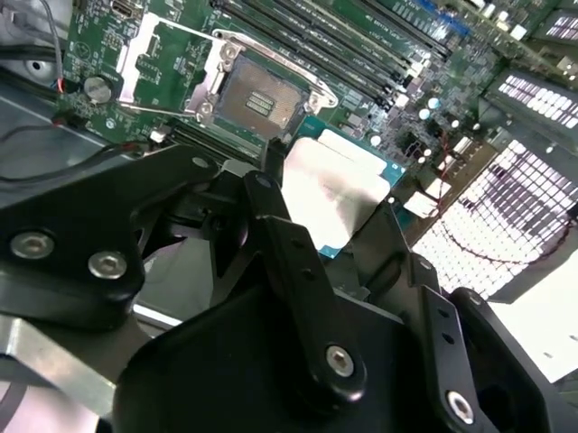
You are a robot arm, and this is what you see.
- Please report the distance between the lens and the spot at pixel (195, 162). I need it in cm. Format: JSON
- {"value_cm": 10.9}
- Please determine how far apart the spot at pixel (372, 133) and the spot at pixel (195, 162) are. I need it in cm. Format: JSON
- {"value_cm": 20.3}
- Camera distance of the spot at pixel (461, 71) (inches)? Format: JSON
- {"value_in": 10.1}
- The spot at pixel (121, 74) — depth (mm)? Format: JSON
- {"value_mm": 215}
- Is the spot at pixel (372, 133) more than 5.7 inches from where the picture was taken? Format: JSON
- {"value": true}
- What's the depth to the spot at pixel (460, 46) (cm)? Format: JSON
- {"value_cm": 24.8}
